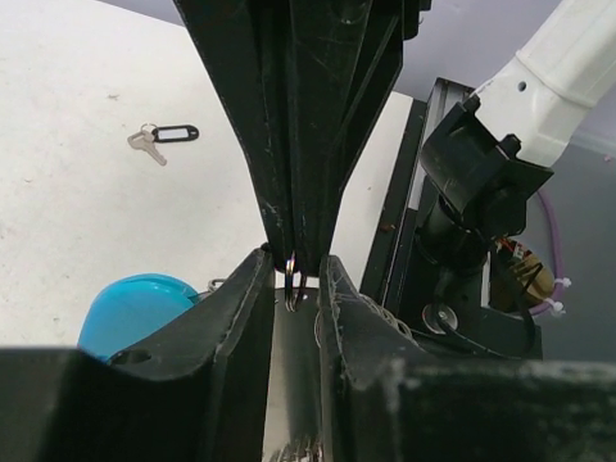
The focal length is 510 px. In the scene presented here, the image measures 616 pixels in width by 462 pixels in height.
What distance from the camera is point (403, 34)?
0.15 metres

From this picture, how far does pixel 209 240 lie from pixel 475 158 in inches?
9.08

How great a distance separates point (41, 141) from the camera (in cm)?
48.9

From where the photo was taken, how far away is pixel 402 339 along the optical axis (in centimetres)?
8.6

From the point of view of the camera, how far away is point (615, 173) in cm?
60.9

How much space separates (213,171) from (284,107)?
15.28 inches

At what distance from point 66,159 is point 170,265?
0.531ft

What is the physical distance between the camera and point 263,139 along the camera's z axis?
0.404ft

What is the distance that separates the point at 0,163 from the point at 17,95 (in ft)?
0.35

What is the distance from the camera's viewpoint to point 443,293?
0.43 m

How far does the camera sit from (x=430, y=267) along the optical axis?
45.0 centimetres

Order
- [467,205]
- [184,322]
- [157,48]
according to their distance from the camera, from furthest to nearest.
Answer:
[157,48] > [467,205] > [184,322]

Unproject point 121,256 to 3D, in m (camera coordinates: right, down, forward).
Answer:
(-0.154, 0.020, 0.419)

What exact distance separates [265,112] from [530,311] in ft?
1.32

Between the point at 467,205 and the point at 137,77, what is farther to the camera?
the point at 137,77

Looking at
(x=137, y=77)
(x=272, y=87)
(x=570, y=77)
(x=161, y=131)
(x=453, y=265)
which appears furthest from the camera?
(x=137, y=77)

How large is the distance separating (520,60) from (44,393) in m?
0.36

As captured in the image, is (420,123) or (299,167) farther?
(420,123)

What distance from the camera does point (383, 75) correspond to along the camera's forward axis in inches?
5.78

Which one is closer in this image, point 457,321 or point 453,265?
point 457,321

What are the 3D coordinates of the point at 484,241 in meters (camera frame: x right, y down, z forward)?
(0.147, 0.009, 0.420)

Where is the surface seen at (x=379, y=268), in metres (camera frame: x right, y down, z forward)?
(0.064, 0.034, 0.455)

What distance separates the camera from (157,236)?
43.8cm
